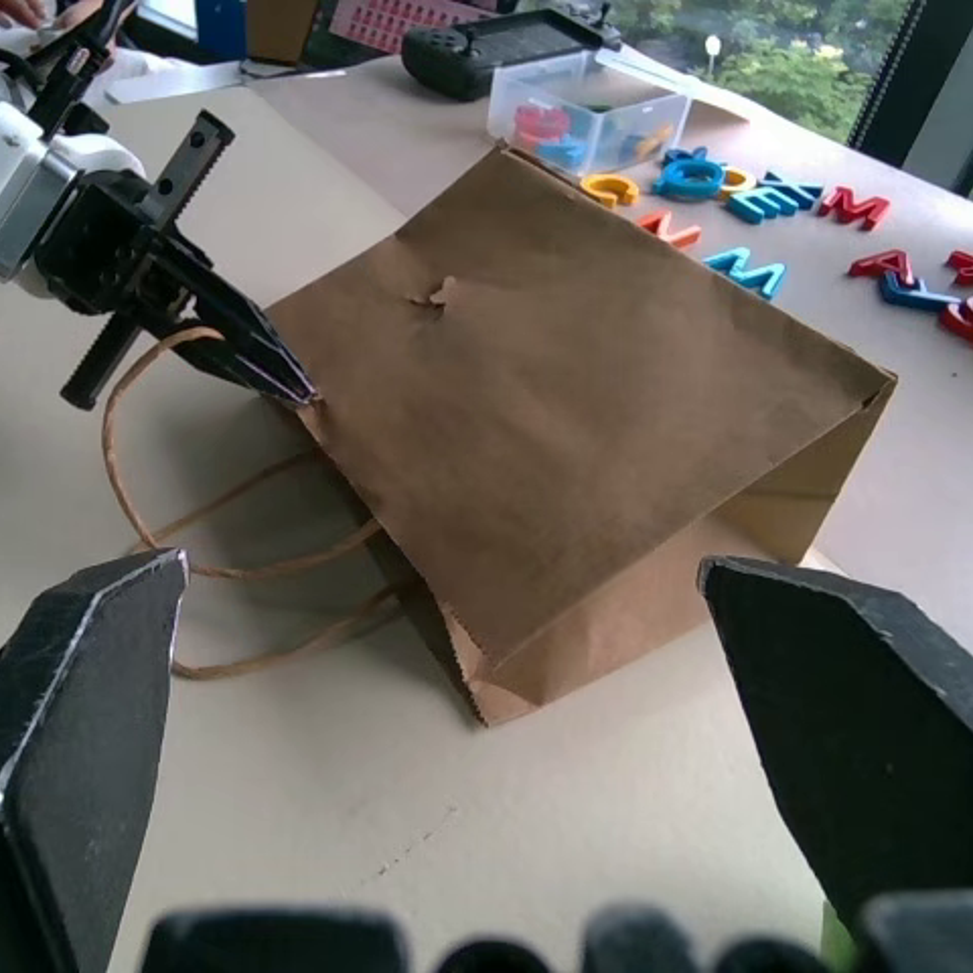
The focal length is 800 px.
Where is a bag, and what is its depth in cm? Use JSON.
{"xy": [562, 410], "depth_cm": 27.3}
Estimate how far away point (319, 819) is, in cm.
23.5
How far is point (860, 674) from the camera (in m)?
0.07
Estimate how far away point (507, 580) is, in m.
0.25
